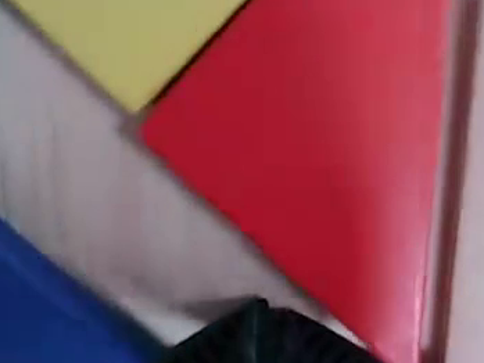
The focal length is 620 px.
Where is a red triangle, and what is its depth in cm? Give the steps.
Location: (303, 124)
Edge pixels: (149, 116), (440, 139)
Size in the image = sqrt((440 - 149)^2 + (139 - 116)^2) = 292 px
Real size: about 4.9 cm
Depth = focal length * real size / size in the image = 620 * 4.9 / 292 = 10.4 cm
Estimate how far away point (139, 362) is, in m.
0.123
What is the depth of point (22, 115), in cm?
11.1
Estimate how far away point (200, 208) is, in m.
0.116
